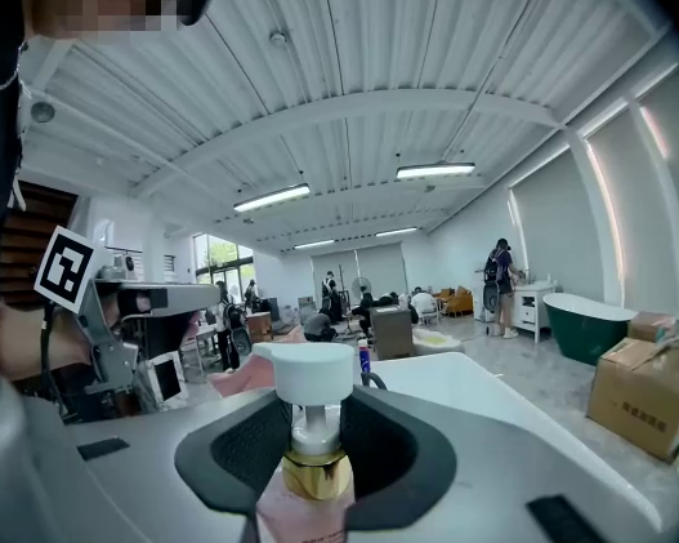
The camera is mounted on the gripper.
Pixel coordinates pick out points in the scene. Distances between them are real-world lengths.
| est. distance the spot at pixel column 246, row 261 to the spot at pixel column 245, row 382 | 16.7 feet |
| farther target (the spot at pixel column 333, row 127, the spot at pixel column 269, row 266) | the spot at pixel column 269, row 266 |
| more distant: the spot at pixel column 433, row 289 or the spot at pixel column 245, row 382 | the spot at pixel column 433, row 289 |
